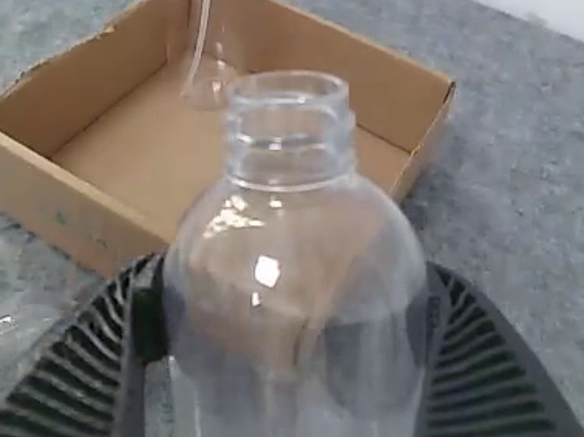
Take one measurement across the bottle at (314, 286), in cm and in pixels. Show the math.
True size ≈ 4.3 cm
Opposite edges: (164, 286), (425, 286)
Size in the image = 425 - 164 = 261 px
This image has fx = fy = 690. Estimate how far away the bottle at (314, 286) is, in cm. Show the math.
Depth = focal length · true size / size in the image = 690 · 4.3 / 261 = 11.4 cm
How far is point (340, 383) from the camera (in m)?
0.108
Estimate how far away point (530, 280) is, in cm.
32.1
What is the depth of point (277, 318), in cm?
10.4
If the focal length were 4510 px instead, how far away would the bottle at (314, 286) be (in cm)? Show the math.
Depth = focal length · true size / size in the image = 4510 · 4.3 / 261 = 74.3 cm
